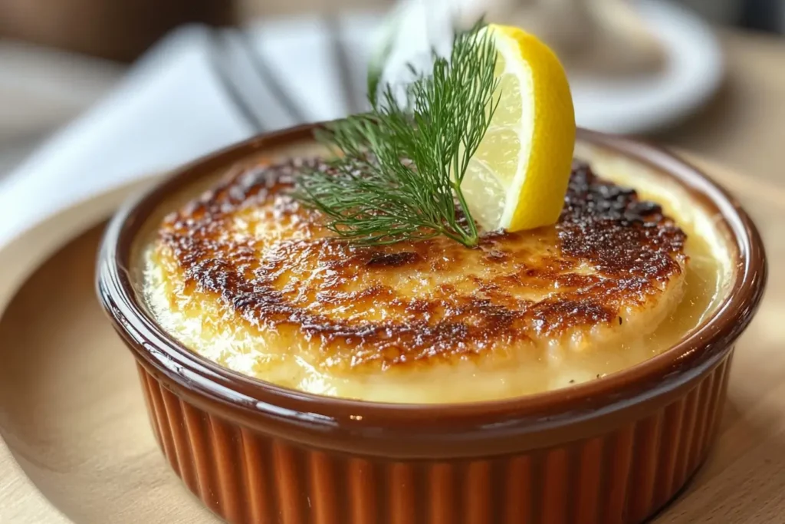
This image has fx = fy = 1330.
From this photo, how wide is the dill sprig located at (410, 153)? No need to be exact.
=> ~34 millimeters.
Sanity check: how long is the caramelized sugar crust located at (416, 277) really? No need to be exact.
=> ~103 millimeters.
Give me the range from the camera to the lemon slice located at (523, 139). No need to be exact.
=> ~259 millimeters.
